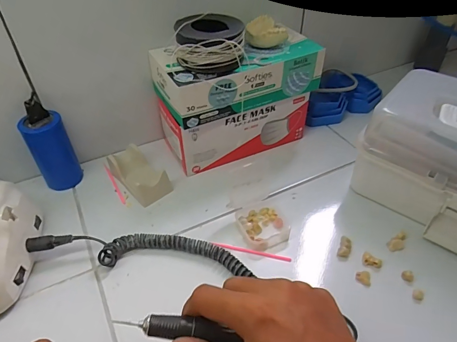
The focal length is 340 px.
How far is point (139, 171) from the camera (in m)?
0.470
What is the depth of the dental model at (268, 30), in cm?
47.5
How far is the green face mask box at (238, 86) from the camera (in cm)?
47.4
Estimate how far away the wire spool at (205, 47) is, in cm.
42.6
